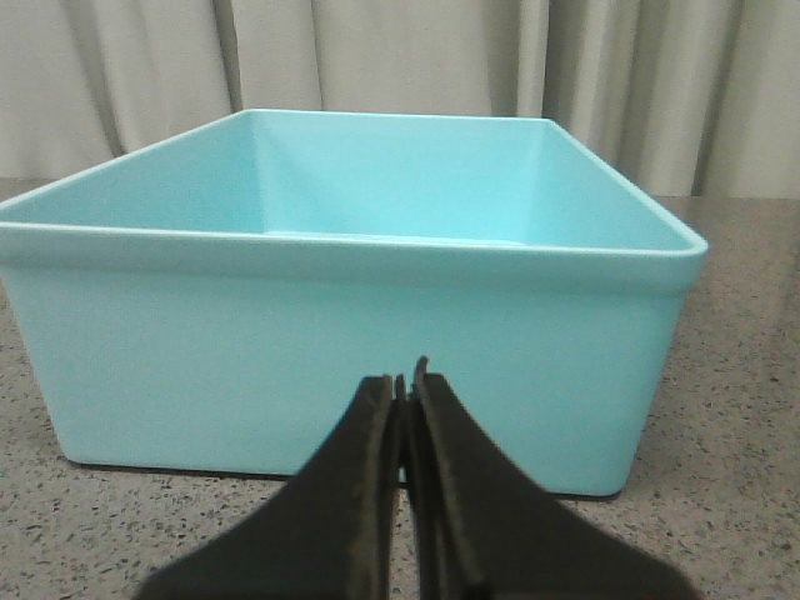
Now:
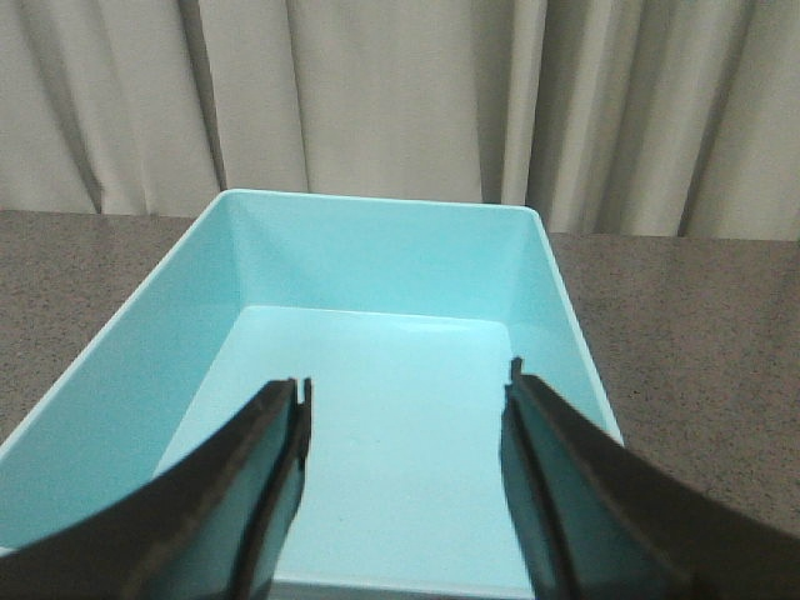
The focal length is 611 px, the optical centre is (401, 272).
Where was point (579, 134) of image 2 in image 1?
[588, 92]
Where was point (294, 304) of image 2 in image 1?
[314, 230]
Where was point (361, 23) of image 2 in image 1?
out of view
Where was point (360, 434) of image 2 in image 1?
hidden
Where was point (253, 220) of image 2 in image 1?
[275, 140]
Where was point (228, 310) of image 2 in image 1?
[250, 225]
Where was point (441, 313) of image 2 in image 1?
[461, 234]
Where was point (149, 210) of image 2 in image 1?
hidden
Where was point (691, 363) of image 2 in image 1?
[716, 268]
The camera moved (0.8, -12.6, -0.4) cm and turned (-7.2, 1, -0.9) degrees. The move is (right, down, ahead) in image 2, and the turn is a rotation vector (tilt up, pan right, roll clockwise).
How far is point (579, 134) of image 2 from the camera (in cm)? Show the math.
Match in image 1: (588, 92)
Lens distortion: small
Without the rotation = (588, 92) rotated by (7.2, -1, 0.9) degrees = (588, 9)
Shift in y = 9 − 134 = -125 px
Pixels from centre = 9 − 272 = -263 px
Depth = (focal length × move down − pixels from centre × move ahead) ÷ shift = (611 × (-12.6) − (-263) × (-0.4)) ÷ (-125) = (-7698.6 − 105.2) ÷ (-125) = -7803.8 ÷ (-125) = 62.4 cm
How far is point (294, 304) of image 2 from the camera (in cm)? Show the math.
Match in image 1: (314, 230)
Lens distortion: small
Without the rotation = (314, 230) rotated by (7.2, -1, 0.9) degrees = (303, 150)
Shift in y = 150 − 304 = -154 px
Pixels from centre = 150 − 272 = -122 px
Depth = (focal length × move down − pixels from centre × move ahead) ÷ shift = (611 × (-12.6) − (-122) × (-0.4)) ÷ (-154) = (-7698.6 − 48.8) ÷ (-154) = -7747.4 ÷ (-154) = 50.3 cm
